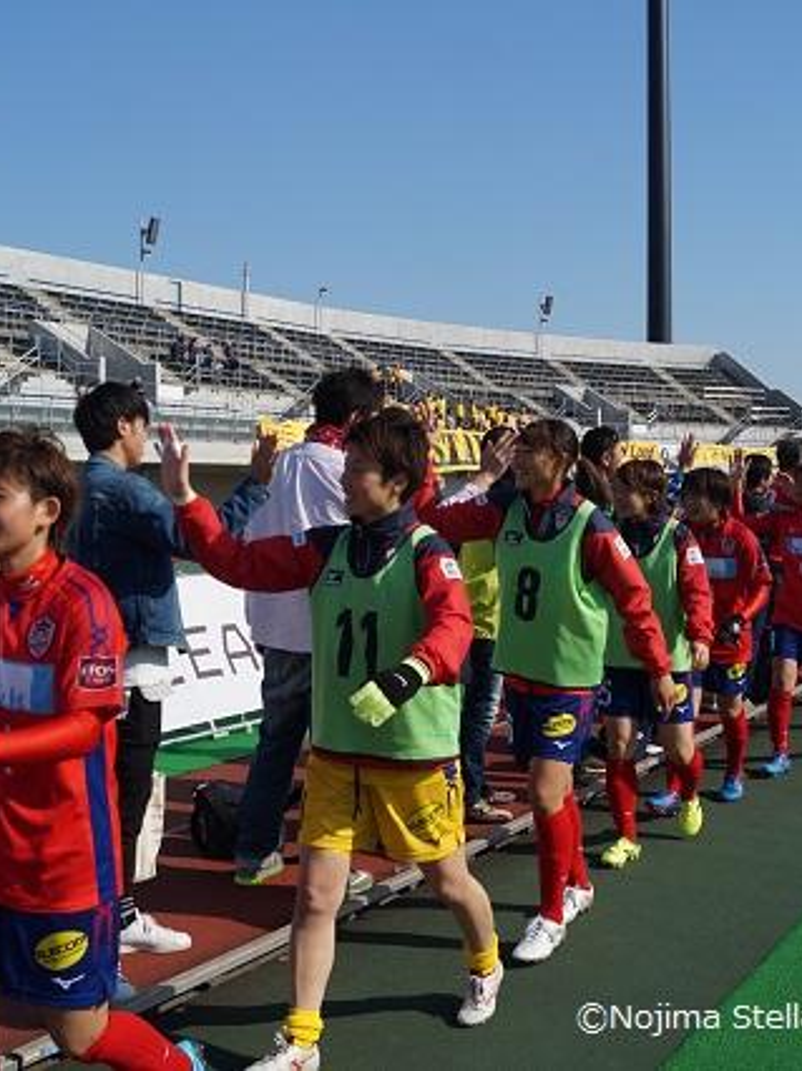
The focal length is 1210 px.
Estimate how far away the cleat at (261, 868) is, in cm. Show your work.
Edge pixels: (233, 880), (284, 862)
True span parallel to the image plane ≈ 19.8 cm
Span in pixels = √((284 − 233)² + (880 − 862)²) = 54 px
Depth = focal length × true span ÷ span in pixels = 1210 × 19.8 ÷ 54 = 443.7 cm
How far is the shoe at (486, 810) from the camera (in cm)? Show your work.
Edge pixels: (465, 812), (512, 812)
True span parallel to the image plane ≈ 20.2 cm
Span in pixels = 512 − 465 = 47 px
Depth = focal length × true span ÷ span in pixels = 1210 × 20.2 ÷ 47 = 520.0 cm
